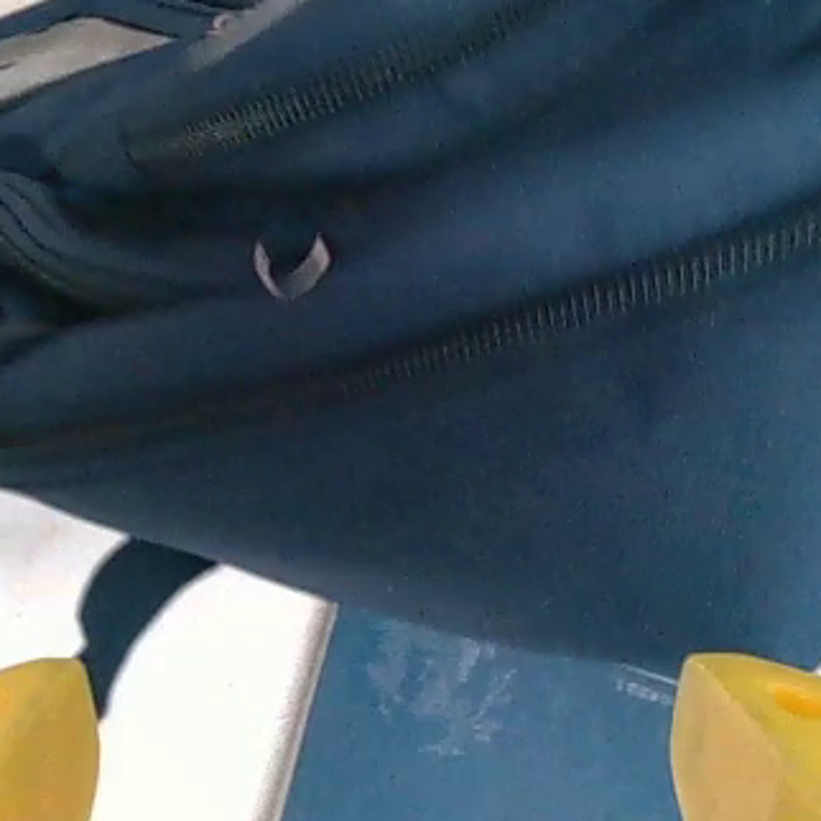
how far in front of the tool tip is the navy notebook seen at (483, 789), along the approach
About 19.4 centimetres.
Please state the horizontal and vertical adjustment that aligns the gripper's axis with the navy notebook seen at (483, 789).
Right 4.0 centimetres, down 24.2 centimetres.
